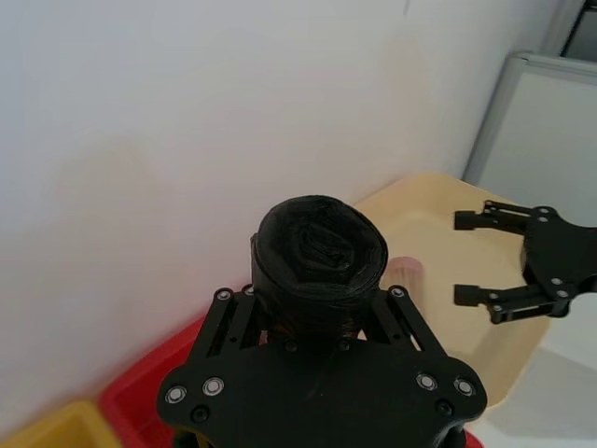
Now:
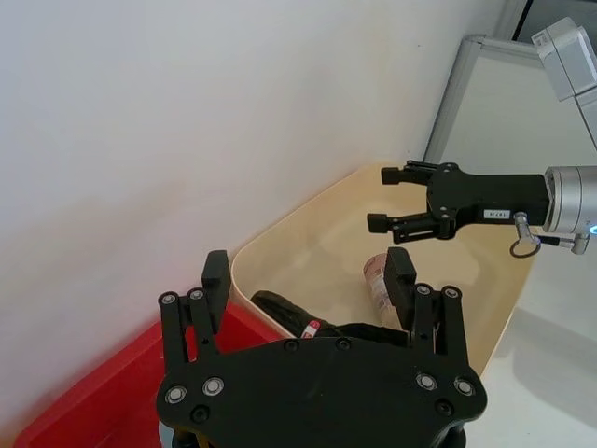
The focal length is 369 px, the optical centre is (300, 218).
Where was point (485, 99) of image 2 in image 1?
[530, 114]
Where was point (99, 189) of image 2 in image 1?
[183, 183]
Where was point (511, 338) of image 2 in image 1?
[551, 349]
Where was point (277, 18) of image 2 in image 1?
[336, 39]
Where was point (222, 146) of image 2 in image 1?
[282, 151]
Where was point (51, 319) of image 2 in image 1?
[137, 292]
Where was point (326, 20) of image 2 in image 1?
[378, 40]
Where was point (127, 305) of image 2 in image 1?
[194, 288]
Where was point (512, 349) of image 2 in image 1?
[552, 360]
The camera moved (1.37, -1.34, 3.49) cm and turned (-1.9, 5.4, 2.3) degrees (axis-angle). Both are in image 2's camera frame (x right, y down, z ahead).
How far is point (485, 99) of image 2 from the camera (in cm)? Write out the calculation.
Same point in image 1: (530, 114)
Lens distortion: small
Without the rotation = (530, 114) rotated by (1.9, -5.4, -2.3) degrees = (482, 98)
Parallax in x = 482 - 485 = -3 px, too small to triangulate
Depth ≈ 69.8 cm
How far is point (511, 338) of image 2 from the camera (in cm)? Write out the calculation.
Same point in image 1: (551, 349)
Lens distortion: small
Without the rotation = (551, 349) rotated by (1.9, -5.4, -2.3) degrees = (505, 320)
Parallax in y = 320 - 338 = -18 px
Pixels from centre = 320 - 218 = 102 px
Depth = (focal length × move down - pixels from centre × move ahead) / parallax = (369 × (-1.34) - 102 × 3.49) / (-18) = (-494.46 - 355.98) / (-18) = -850.44 / (-18) = 47.2 cm
